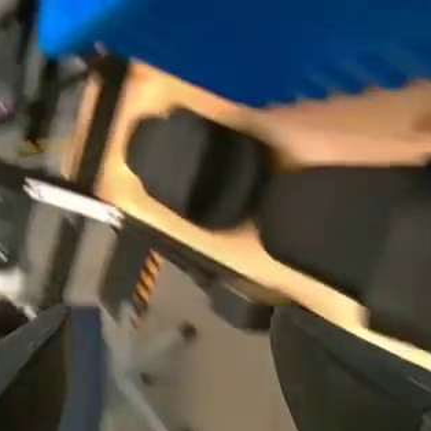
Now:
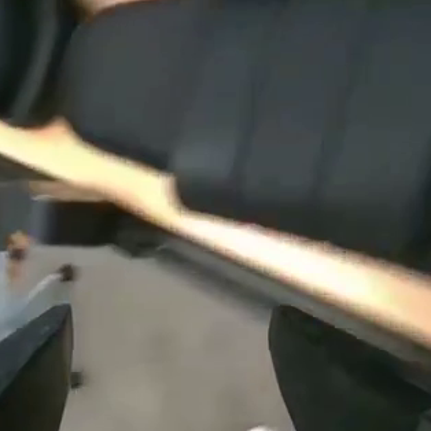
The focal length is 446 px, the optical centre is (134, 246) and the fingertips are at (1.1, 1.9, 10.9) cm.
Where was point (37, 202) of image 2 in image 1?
[244, 299]
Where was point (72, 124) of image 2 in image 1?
[262, 242]
